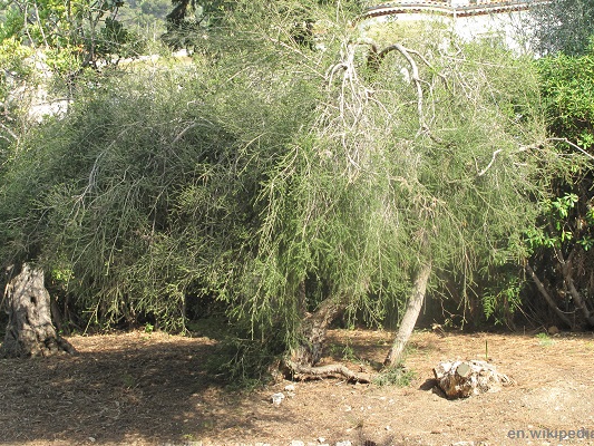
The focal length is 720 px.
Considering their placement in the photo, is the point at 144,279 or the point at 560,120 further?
the point at 560,120

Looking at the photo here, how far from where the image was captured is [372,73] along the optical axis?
697 cm

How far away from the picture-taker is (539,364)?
7723mm

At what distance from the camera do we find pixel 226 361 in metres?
7.72

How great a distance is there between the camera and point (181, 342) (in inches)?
426

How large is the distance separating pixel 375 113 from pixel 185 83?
7.62 feet

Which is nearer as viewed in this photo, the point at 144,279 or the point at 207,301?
the point at 144,279

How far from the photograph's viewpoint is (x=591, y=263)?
29.7ft

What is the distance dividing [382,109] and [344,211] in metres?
1.00

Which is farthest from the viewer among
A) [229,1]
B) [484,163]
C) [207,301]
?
[207,301]

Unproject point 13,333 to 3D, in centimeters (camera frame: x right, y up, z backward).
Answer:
(-395, -155, -999)

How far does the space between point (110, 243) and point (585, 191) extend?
224 inches

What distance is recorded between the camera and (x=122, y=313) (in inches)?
397

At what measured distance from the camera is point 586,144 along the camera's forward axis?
26.9 feet

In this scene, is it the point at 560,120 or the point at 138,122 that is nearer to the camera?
the point at 138,122

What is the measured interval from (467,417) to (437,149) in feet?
7.81

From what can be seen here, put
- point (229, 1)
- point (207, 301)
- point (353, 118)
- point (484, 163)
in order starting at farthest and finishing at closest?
1. point (207, 301)
2. point (229, 1)
3. point (484, 163)
4. point (353, 118)

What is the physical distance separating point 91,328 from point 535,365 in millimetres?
7722

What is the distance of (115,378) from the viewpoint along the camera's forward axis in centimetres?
881

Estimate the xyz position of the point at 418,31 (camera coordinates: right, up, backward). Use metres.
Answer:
(1.25, 1.97, -7.46)

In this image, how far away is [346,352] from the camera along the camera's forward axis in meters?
8.44

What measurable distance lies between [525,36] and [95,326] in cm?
864

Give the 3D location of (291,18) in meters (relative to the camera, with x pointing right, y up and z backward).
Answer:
(-0.06, 2.04, -7.20)
